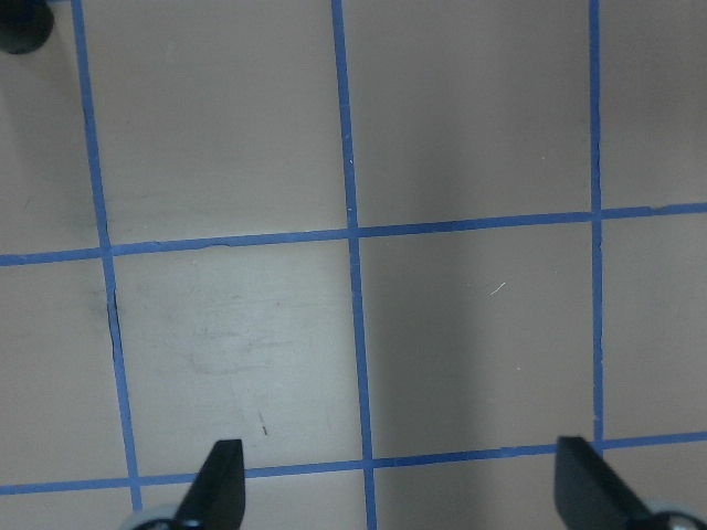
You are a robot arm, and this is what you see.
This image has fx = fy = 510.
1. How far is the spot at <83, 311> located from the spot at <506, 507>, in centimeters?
47.8
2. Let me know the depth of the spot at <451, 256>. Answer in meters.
0.508
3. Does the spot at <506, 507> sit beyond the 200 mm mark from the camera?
yes
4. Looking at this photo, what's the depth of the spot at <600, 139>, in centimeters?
49.7
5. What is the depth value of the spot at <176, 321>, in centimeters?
50.9
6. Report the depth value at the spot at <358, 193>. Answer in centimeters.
49.9
